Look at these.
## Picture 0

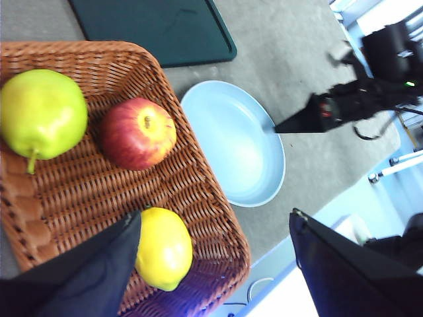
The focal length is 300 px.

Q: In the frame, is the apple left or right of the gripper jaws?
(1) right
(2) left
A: 2
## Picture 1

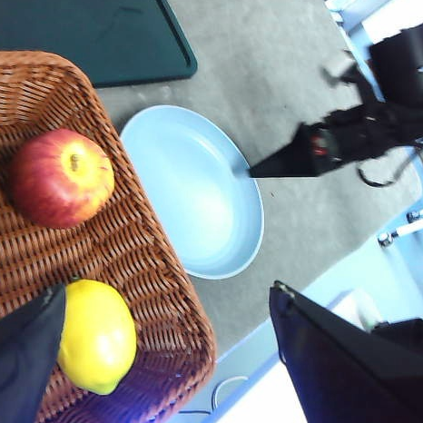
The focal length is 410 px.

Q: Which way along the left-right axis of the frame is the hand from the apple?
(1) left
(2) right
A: 2
